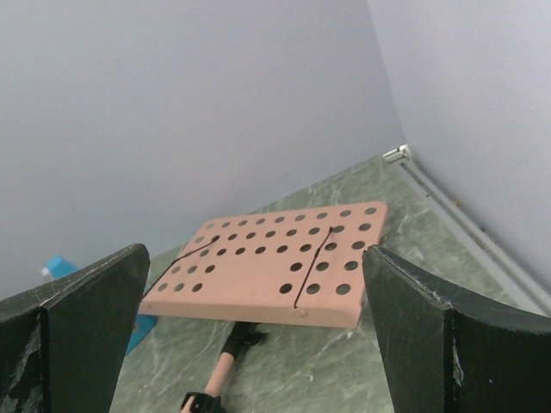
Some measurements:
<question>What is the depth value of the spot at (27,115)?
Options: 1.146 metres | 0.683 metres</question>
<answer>0.683 metres</answer>
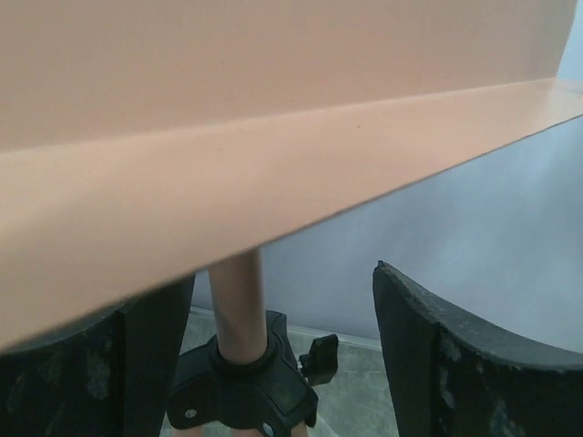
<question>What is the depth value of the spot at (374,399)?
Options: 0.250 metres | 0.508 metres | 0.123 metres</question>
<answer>0.508 metres</answer>
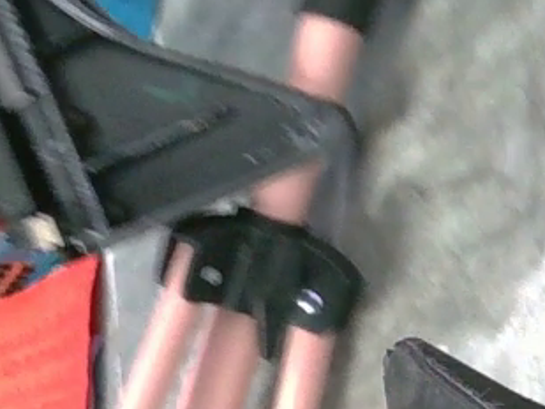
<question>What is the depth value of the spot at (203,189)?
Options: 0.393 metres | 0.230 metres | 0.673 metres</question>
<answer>0.230 metres</answer>
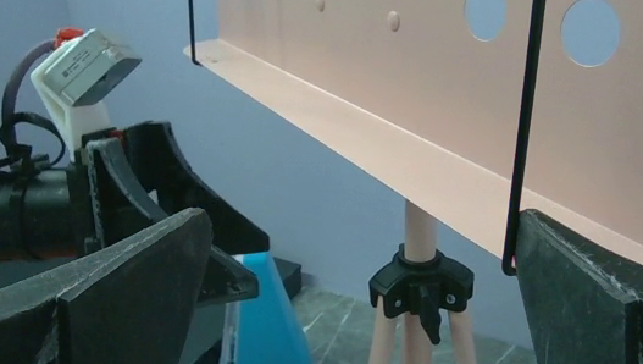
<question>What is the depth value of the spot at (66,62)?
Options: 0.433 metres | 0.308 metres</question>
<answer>0.308 metres</answer>
